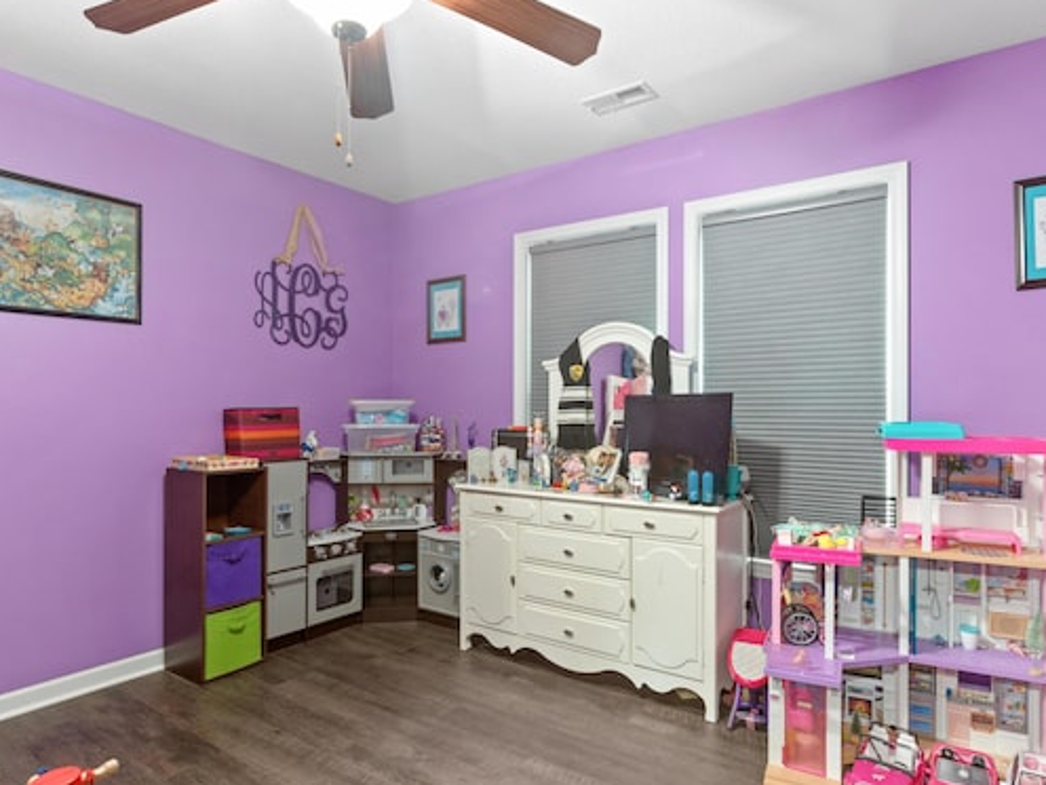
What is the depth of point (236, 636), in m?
3.268
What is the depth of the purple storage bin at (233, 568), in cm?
331.0
